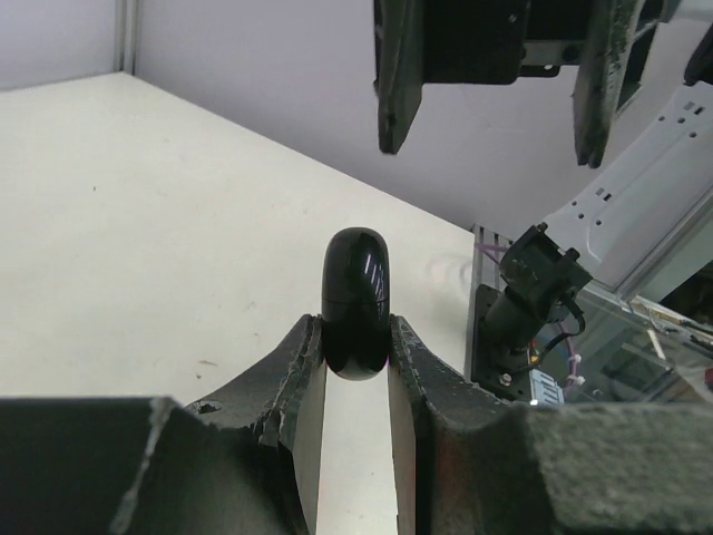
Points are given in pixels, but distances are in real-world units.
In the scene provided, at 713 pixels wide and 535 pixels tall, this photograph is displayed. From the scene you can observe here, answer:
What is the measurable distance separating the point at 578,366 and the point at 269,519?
58.2 centimetres

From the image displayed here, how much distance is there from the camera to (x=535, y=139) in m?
0.716

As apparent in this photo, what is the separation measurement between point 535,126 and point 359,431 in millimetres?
577

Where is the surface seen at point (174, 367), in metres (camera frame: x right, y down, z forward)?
(-0.151, 0.079, 0.359)

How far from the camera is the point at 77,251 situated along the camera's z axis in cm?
41.9

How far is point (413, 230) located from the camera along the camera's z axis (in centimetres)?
70.3

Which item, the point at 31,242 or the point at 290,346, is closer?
the point at 290,346

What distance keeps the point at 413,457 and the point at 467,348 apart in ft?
1.534

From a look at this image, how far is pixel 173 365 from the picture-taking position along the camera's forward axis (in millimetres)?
361

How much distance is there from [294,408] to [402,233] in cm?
61.3

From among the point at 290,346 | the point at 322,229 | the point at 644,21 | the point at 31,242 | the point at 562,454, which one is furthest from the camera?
the point at 322,229

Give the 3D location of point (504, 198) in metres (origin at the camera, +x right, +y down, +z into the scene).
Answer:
(0.263, -0.130, 0.778)

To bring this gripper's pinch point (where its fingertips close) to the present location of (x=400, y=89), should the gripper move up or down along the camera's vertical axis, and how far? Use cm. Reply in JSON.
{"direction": "up", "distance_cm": 7.5}

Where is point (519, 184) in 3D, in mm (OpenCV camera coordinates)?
(283, -152, 759)

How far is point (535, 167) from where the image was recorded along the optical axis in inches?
29.05

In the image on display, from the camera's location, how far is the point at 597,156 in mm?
116

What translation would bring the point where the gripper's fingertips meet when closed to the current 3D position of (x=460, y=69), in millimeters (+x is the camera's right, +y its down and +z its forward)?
(44, -104, 36)

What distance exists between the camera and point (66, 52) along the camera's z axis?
0.692m

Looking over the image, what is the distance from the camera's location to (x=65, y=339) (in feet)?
1.129

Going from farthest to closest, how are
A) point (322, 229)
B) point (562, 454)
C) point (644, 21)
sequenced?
1. point (322, 229)
2. point (644, 21)
3. point (562, 454)

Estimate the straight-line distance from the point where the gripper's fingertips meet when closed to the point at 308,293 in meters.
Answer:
0.347

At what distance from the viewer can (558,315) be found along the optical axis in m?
0.483

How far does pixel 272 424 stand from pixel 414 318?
1.546 feet

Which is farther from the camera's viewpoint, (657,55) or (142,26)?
(142,26)

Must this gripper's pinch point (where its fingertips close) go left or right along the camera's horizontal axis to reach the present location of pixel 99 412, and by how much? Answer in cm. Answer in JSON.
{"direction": "left", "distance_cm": 2.0}

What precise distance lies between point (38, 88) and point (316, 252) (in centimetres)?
48.6
